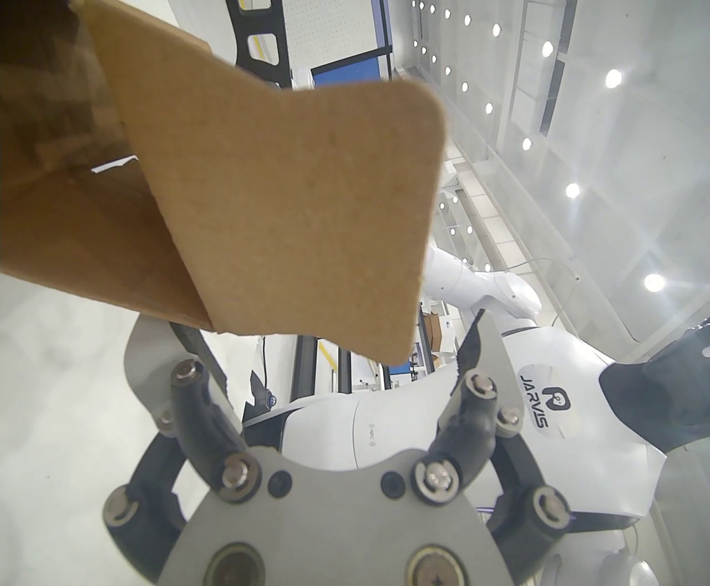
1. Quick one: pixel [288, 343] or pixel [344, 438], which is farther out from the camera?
pixel [288, 343]
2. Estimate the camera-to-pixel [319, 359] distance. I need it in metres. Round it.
2.7 m
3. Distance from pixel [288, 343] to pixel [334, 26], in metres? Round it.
2.7 m
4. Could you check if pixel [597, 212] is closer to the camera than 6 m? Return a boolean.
true
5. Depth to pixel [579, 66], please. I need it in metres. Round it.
3.2 m
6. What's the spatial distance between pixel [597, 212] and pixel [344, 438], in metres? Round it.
5.0 m
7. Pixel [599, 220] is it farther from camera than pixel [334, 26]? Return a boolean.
true
